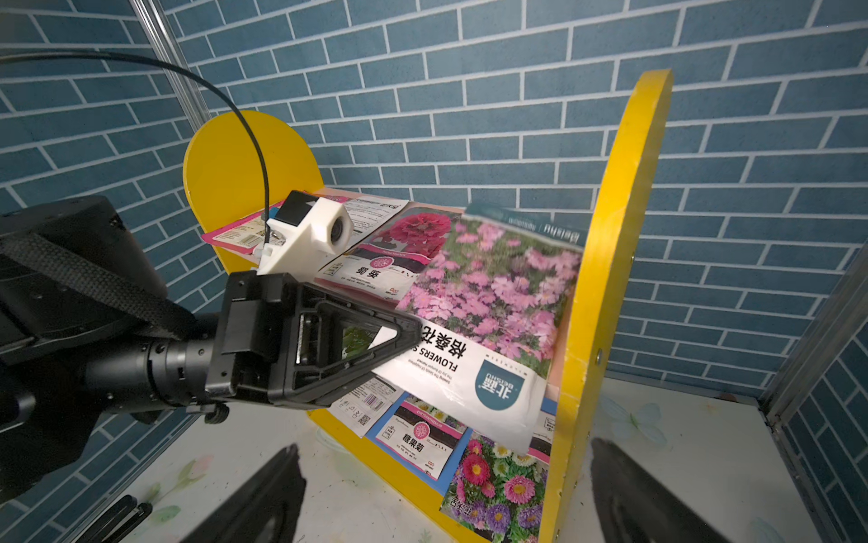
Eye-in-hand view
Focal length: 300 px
Determine the axial distance between the fingertips and the pink-flowered seed bag at x=493, y=291. Use centimetres. Roughly is fine. Use a full sentence. The pink-flowered seed bag at x=493, y=291 lies ahead of the gripper tips, along the gripper axis, by 13 cm.
Looking at the image, how far left or right of the fingertips is the pink-flowered seed bag at x=493, y=291? Use centimetres. Roughly is fine. Use a full sentence. Compared with the fingertips, the pink-flowered seed bag at x=493, y=291 sits off to the side by 4 cm right.
